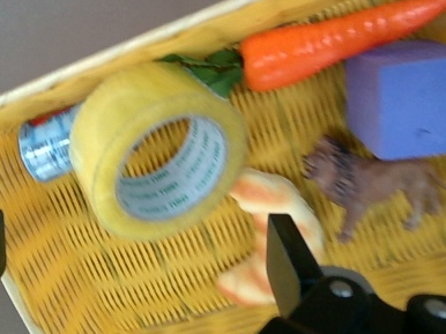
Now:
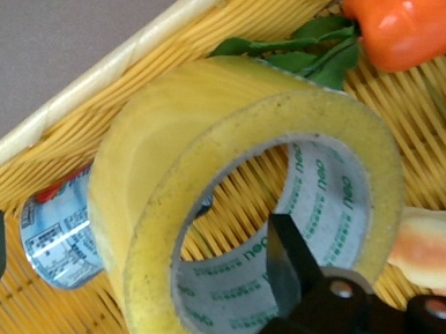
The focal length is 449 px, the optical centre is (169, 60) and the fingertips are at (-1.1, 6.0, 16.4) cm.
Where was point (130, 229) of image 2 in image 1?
[101, 148]
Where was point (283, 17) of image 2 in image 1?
[205, 47]
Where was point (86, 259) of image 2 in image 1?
[58, 164]
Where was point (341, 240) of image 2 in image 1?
[208, 177]
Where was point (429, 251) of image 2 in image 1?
[253, 192]
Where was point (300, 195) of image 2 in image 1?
[191, 150]
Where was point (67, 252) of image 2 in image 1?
[48, 158]
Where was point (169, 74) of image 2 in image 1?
[134, 67]
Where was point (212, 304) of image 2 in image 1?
[130, 199]
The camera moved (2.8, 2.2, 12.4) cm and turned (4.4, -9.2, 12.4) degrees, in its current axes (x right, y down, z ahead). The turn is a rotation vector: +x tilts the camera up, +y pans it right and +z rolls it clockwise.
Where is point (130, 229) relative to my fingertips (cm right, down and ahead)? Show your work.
Same point in image 1: (101, 148)
Lens distortion: small
Without the rotation = (101, 148) rotated by (-4.4, 9.2, -12.4) degrees = (197, 188)
Parallax in x = 197 − 130 = 67 px
Pixels from centre = 197 − 169 = 28 px
Depth = (focal length × move right − pixels from centre × move ahead) ÷ parallax = (449 × 2.8 − 28 × 12.4) ÷ 67 = (1257.2 − 347.2) ÷ 67 = 910 ÷ 67 = 13.6 cm
Right of the camera = (x − centre x) × depth ÷ focal length = (130 − 169) × 13.6 ÷ 449 = -1.2 cm
Down from the camera = (y − centre y) × depth ÷ focal length = (229 − 60) × 13.6 ÷ 449 = 5.1 cm
From the fingertips = (right, down, depth) − fingertips = (-1.2, 5.1, 13.6) − (-1.1, 6.0, 16.4) = (-0.1, -0.9, -2.8) cm
Would the fingertips close on that exact spot? maybe
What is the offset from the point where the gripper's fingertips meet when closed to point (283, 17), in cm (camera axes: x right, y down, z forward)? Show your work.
Same point in image 1: (205, 47)
Lens distortion: small
Without the rotation = (205, 47) rotated by (-4.4, 9.2, -12.4) degrees = (279, 66)
Parallax in y = 66 − 17 = 49 px
Pixels from centre = 66 − 60 = 6 px
Depth = (focal length × move down − pixels from centre × move ahead) ÷ parallax = (449 × 2.2 − 6 × 12.4) ÷ 49 = (987.8 − 74.4) ÷ 49 = 913.4 ÷ 49 = 18.6 cm
Right of the camera = (x − centre x) × depth ÷ focal length = (283 − 169) × 18.6 ÷ 449 = 4.7 cm
Down from the camera = (y − centre y) × depth ÷ focal length = (17 − 60) × 18.6 ÷ 449 = -1.8 cm
From the fingertips = (right, down, depth) − fingertips = (4.7, -1.8, 18.6) − (-1.1, 6.0, 16.4) = (5.8, -7.8, 2.2) cm
Would the fingertips close on that exact spot? no
